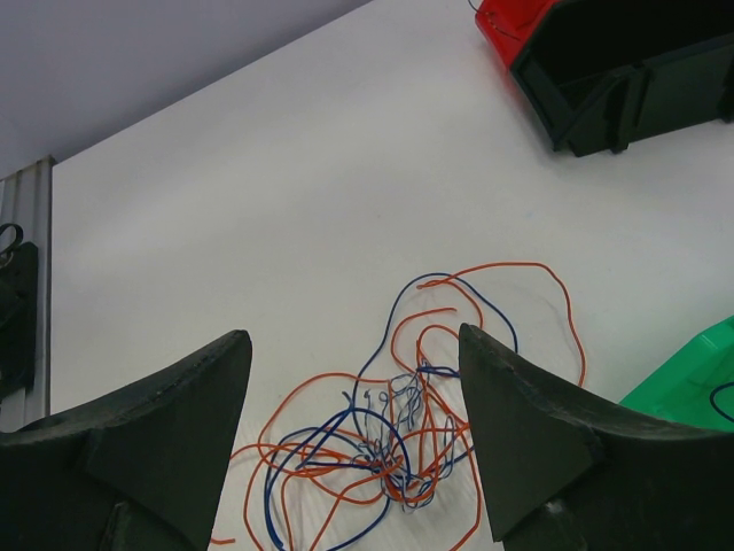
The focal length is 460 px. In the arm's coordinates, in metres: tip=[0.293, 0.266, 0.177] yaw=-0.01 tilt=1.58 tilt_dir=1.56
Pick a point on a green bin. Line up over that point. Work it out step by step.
Green bin: pixel (688, 385)
Going straight down, the gripper lands at: (420, 476)
Offset right in the picture ≈ 0.135 m
Offset up in the picture ≈ 0.015 m
Picture right, in the arm's axes = (cos(yaw), sin(yaw)) = (cos(-0.01), sin(-0.01)) = (1.000, -0.010)
Picture up, in the arm's axes = (-sin(yaw), cos(yaw)) = (0.010, 1.000)
Move = offset right * picture right + offset up * picture up = 0.135 * (1.000, -0.010) + 0.015 * (0.010, 1.000) = (0.135, 0.014) m
New position = tip + move = (0.293, 0.266) + (0.135, 0.014) = (0.428, 0.280) m
Length of the move = sqrt(0.135^2 + 0.014^2) = 0.136 m
Lined up already (within 0.02 m)? 0.136 >= 0.02, so no
